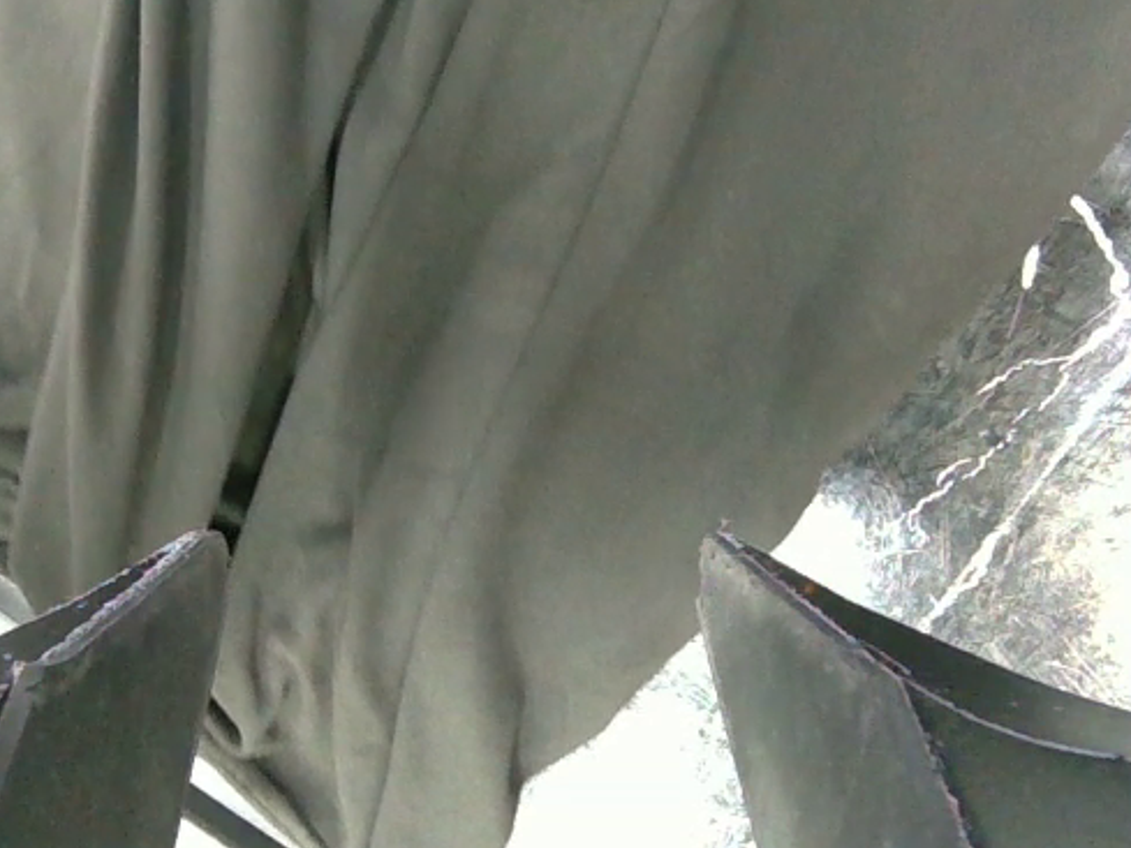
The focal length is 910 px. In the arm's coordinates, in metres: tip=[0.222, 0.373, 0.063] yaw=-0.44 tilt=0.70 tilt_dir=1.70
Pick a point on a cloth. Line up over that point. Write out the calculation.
Cloth: at (512, 216)
Going straight down, the gripper lands at: (536, 487)
Gap right in the image: about -0.008 m
Gap up in the image: about 0.053 m
Image right, in the arm's axes = (cos(yaw), sin(yaw)) = (cos(-0.44), sin(-0.44)) = (0.905, -0.426)
Image up, in the arm's axes = (-sin(yaw), cos(yaw)) = (0.426, 0.905)
Move = gap right * image right + gap up * image up = -0.008 * (0.905, -0.426) + 0.053 * (0.426, 0.905) = (0.015, 0.051) m
Goal = tip + move = (0.222, 0.373) + (0.015, 0.051) = (0.237, 0.424) m
Distance to move = sqrt(0.015^2 + 0.051^2) = 0.053 m
Lined up to begin with (within 0.02 m)? 0.053 >= 0.02, so no
